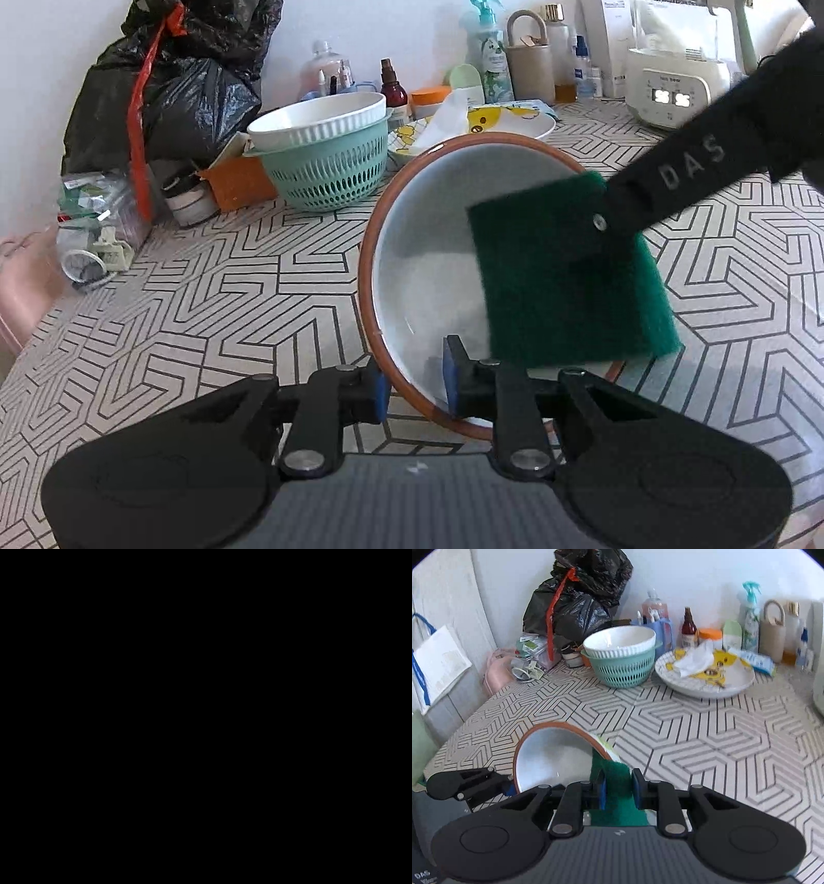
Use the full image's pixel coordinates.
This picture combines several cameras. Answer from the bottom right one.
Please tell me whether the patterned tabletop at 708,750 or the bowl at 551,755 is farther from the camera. the patterned tabletop
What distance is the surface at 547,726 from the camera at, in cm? around 15.9 cm
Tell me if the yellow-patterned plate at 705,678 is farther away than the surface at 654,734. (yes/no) yes
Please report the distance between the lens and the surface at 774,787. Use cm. around 16.5 cm
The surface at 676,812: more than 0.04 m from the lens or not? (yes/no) yes
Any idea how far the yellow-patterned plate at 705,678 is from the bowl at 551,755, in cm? around 31.8 cm
